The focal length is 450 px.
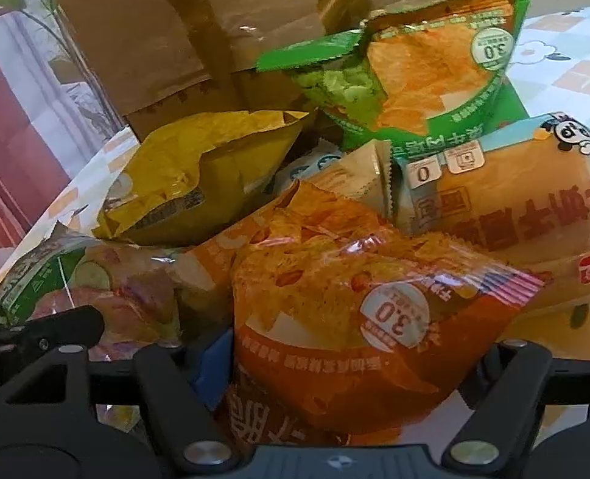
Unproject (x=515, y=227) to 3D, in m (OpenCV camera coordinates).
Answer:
(0.084, -0.004, 0.159)

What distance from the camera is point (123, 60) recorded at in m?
0.31

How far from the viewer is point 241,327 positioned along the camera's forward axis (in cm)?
12.2

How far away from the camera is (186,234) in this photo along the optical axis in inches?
9.53

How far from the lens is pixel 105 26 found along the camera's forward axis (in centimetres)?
29.3

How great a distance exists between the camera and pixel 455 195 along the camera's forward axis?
0.18m

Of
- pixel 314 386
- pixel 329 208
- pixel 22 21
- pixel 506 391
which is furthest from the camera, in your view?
pixel 22 21

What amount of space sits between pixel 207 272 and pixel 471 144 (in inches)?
5.22

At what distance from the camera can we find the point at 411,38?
185 mm

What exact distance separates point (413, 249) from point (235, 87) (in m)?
0.22

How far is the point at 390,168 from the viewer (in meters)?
0.21

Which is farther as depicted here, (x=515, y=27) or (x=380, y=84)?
(x=380, y=84)

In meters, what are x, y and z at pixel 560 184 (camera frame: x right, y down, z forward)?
(0.105, -0.021, 0.157)

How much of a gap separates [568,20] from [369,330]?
45.9cm

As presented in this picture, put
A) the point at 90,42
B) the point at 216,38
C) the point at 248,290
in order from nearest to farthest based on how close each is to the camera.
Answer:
the point at 248,290 → the point at 216,38 → the point at 90,42

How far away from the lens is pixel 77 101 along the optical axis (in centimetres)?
69.8

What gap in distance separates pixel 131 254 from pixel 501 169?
17.7cm

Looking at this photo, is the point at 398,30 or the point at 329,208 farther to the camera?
the point at 398,30

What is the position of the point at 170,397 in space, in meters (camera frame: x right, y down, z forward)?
(-0.022, 0.028, 0.075)

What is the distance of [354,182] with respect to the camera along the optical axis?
0.707 feet

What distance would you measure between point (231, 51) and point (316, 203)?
173mm

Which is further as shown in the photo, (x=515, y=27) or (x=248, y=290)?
(x=515, y=27)

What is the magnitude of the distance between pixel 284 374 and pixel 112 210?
17.0 cm
